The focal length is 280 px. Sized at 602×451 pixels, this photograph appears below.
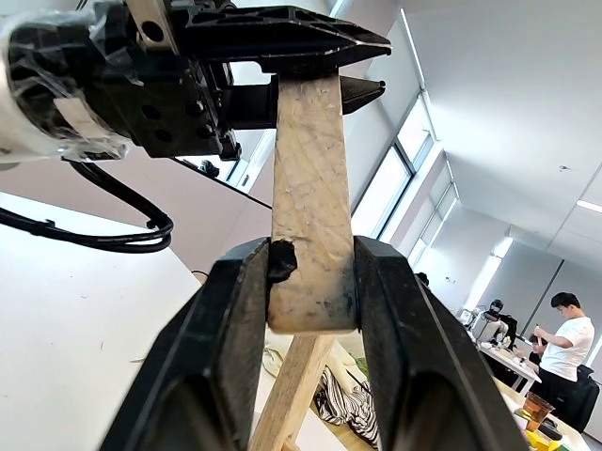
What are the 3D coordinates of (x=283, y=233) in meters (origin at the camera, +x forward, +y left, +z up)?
(0.100, 0.008, 0.001)

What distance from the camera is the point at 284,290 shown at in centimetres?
9.2

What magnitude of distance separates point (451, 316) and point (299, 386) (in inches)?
5.84

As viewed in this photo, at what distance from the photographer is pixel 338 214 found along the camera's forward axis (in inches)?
4.08

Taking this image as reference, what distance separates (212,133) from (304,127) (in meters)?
0.058

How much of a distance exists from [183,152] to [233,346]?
0.436ft

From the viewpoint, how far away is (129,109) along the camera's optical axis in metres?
0.142

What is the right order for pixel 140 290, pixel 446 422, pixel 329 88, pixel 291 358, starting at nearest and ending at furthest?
pixel 446 422
pixel 329 88
pixel 291 358
pixel 140 290

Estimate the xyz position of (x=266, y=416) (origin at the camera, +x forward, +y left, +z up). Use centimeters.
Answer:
(18.2, 2.6, -11.6)

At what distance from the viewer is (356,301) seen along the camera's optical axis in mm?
91

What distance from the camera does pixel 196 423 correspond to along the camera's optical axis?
5.5 centimetres

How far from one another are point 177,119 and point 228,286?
114mm

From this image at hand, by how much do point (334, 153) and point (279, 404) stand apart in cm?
15.7

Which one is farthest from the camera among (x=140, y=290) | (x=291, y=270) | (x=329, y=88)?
(x=140, y=290)

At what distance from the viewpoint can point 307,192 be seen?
4.28 inches

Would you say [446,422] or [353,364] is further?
[353,364]

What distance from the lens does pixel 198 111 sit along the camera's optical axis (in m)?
0.140

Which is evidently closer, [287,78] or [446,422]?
[446,422]

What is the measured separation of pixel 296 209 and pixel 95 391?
1.235ft

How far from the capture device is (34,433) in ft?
0.825

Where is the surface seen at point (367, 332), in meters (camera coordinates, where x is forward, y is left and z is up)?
(0.078, -0.016, -0.027)

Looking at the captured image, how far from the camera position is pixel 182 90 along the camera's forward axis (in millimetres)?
131
